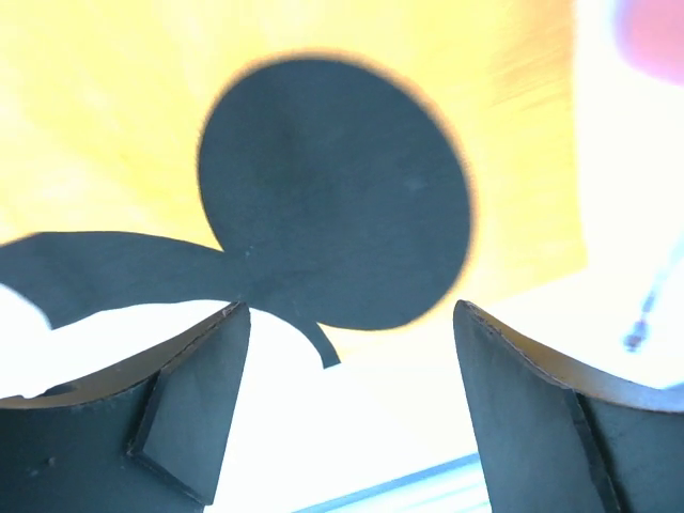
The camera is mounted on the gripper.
[request] how about the spot at pixel <339, 227>, is it farther than 0.11 m from the camera
[reply] yes
[request] how about the spot at pixel <332, 441>, is it farther than 0.2 m from the camera
[reply] yes
[request] how about the spot at pixel <449, 204>, is it farther than 0.1 m from the camera
[reply] yes
[request] how about the spot at pixel <283, 460>, is it farther than 0.2 m from the camera
[reply] yes
[request] how about the spot at pixel <61, 332>, is it farther than 0.4 m from the camera
[reply] no
[request] how about the spot at pixel <216, 378>, is it farther than 0.05 m from the camera
[reply] yes
[request] Give me the range from the camera to the spot at pixel <102, 224>. In meters, please. A rough figure will do. Just the number.
[reply] 0.21
